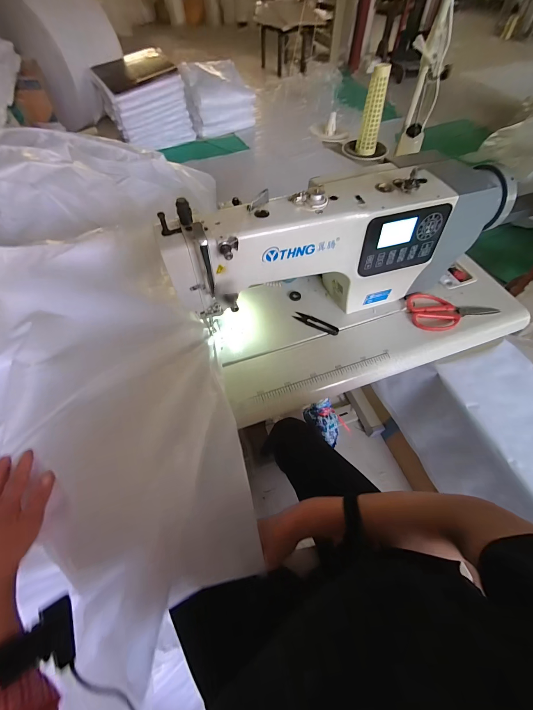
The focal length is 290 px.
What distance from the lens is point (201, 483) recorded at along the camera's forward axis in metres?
0.417

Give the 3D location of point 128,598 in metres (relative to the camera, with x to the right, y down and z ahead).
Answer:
(-0.194, 0.343, 0.409)

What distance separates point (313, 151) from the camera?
2284 mm

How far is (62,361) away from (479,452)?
96.2 cm

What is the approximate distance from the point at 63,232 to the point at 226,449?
0.815m

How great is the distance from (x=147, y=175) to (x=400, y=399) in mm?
1172

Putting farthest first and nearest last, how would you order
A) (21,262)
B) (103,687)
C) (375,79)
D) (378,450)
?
(378,450) → (375,79) → (21,262) → (103,687)

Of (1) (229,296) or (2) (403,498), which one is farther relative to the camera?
(1) (229,296)

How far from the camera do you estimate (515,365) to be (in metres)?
0.799

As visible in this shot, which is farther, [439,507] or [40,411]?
[40,411]

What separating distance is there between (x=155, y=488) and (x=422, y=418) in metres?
0.815

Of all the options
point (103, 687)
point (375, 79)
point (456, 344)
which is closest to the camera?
point (103, 687)

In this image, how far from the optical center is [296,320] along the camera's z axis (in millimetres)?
600

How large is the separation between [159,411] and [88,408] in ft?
0.356

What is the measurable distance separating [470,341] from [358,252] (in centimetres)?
31.9

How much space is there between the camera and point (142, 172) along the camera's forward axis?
3.323 ft

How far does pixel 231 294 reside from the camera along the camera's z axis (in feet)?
1.521

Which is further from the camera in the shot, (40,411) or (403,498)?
(40,411)

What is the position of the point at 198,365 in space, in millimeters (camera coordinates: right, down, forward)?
(-120, 19, 517)

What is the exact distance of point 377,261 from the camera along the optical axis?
1.618 feet

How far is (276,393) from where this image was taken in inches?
20.25

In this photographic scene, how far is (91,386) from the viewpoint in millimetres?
473

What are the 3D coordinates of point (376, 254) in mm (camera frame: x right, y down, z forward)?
(182, -166, 482)
